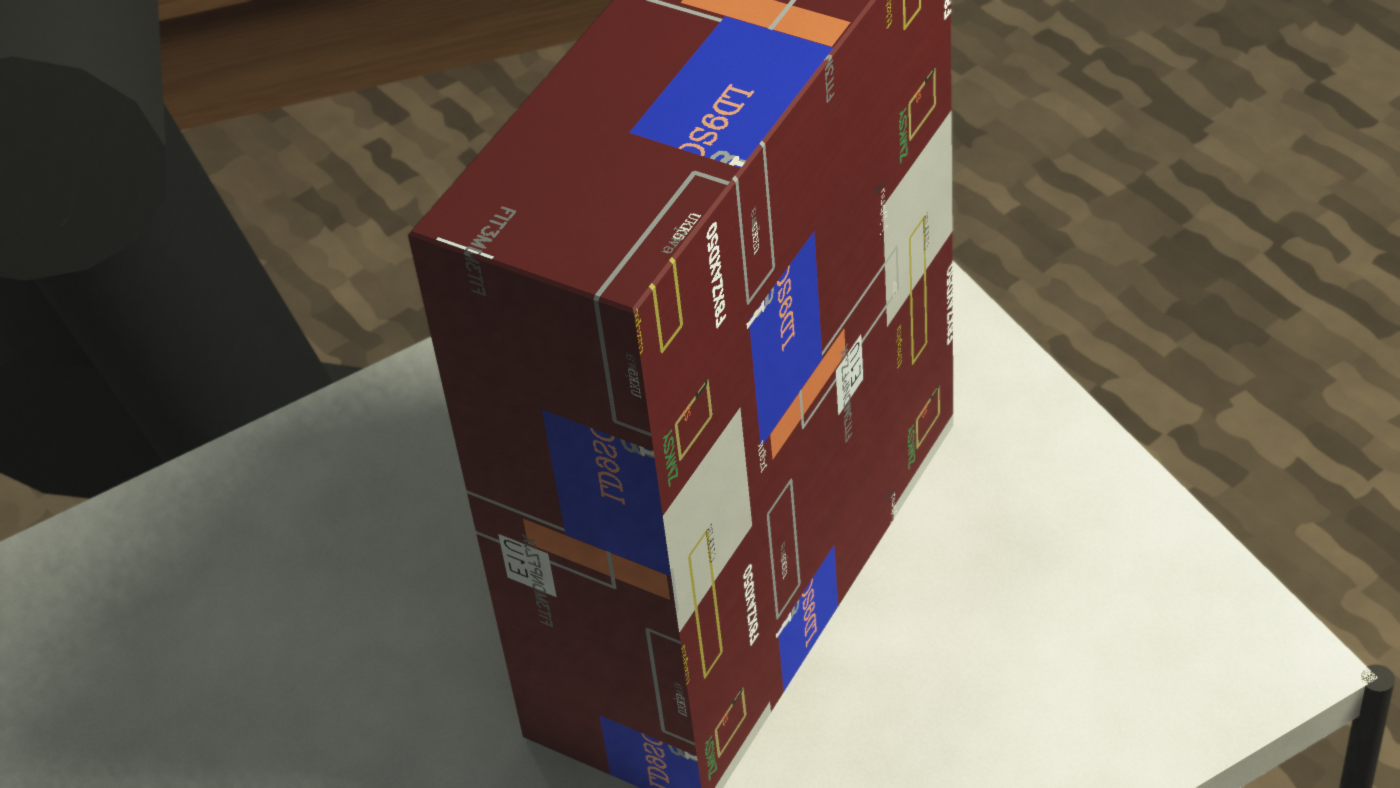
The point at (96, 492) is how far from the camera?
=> 1145 millimeters
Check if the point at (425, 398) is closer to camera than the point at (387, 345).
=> Yes
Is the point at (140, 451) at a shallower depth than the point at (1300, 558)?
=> Yes
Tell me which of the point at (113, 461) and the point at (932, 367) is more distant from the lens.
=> The point at (113, 461)
